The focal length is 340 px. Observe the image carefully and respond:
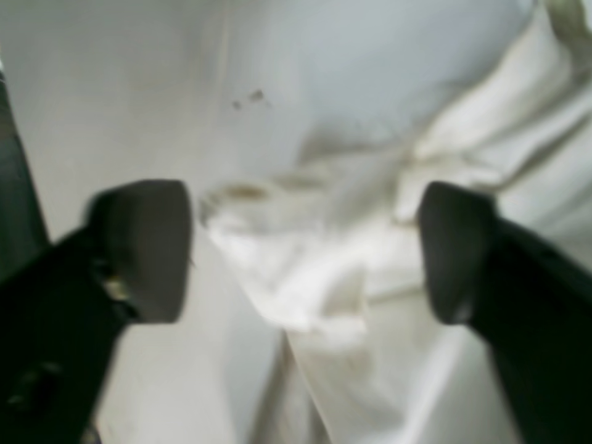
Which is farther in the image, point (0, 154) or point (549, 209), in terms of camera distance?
point (0, 154)

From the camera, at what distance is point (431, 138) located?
0.652ft

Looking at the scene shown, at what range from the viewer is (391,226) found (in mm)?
191

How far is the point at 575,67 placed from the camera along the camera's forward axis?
0.607 ft

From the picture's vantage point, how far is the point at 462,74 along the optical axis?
0.660ft

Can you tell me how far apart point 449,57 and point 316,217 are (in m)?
0.128

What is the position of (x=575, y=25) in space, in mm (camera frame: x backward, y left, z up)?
(-189, -161, 113)

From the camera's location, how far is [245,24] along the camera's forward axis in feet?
0.798

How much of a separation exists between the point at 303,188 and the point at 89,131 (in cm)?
17.7

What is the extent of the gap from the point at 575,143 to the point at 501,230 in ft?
0.520

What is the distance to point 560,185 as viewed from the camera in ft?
0.583

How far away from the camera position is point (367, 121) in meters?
0.211

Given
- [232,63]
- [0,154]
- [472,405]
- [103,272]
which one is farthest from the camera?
[0,154]

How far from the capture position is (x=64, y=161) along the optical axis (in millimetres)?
261

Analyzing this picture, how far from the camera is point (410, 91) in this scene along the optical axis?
0.208 m

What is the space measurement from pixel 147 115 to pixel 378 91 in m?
0.166

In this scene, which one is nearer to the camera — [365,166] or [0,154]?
[365,166]

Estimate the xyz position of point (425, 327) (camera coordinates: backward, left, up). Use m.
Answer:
(-0.182, -0.070, -0.057)

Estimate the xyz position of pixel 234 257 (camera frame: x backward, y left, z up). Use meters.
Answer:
(-0.210, 0.038, -0.022)

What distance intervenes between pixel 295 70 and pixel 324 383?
7.79 inches

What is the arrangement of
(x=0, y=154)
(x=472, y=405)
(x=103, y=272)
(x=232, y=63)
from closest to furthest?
(x=103, y=272) < (x=472, y=405) < (x=232, y=63) < (x=0, y=154)

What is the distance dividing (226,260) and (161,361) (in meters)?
0.076

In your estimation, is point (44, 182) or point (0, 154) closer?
point (44, 182)
